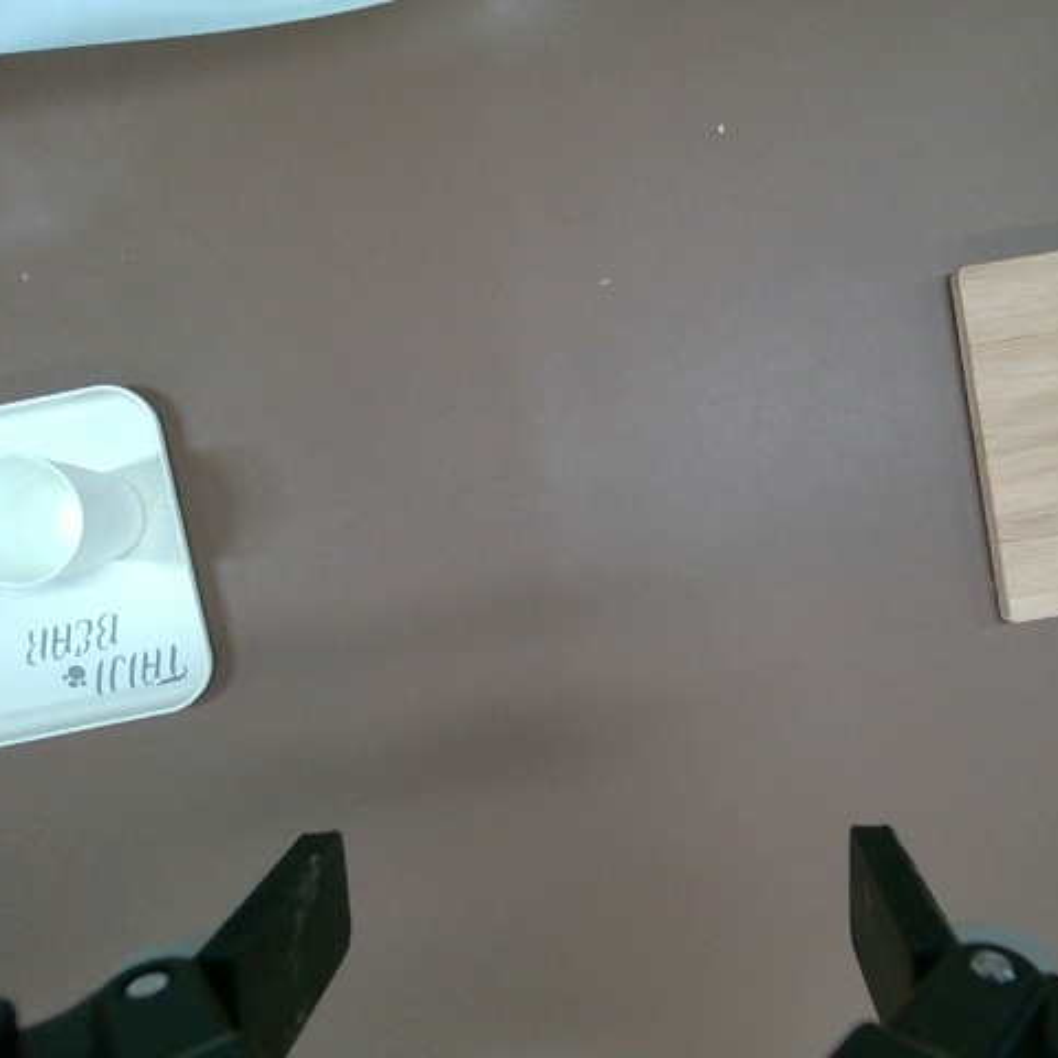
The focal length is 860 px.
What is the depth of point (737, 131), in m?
0.562
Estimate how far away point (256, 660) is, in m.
0.574
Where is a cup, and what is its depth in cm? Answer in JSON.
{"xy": [29, 519], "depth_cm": 56.0}
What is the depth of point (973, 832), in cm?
58.7
